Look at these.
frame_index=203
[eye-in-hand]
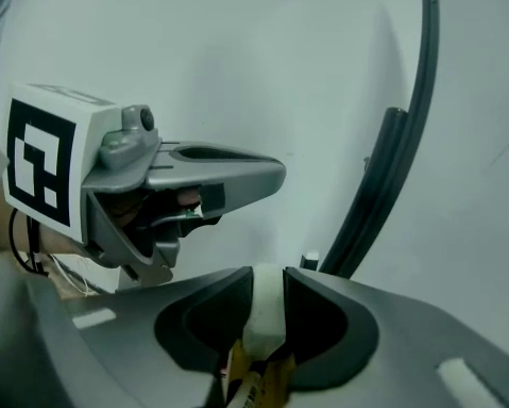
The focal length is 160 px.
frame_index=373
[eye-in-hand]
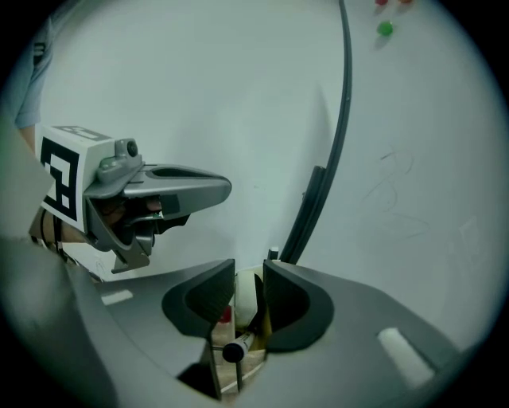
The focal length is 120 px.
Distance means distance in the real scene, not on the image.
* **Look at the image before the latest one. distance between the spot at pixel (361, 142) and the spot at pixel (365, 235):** 29.1 cm
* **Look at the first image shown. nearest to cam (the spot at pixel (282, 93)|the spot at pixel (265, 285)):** the spot at pixel (265, 285)
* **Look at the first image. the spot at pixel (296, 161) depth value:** 34.8 cm
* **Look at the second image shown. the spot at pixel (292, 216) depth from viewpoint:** 46.0 cm
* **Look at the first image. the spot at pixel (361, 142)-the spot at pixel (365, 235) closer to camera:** the spot at pixel (365, 235)
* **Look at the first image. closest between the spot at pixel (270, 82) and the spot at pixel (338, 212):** the spot at pixel (270, 82)
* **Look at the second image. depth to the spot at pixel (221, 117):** 32.8 cm
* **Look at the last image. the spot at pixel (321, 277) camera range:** 6.7 cm
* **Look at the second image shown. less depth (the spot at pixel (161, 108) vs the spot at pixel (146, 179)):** the spot at pixel (146, 179)
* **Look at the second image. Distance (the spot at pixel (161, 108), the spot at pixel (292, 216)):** 63.1 cm
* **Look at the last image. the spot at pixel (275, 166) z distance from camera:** 39.6 cm
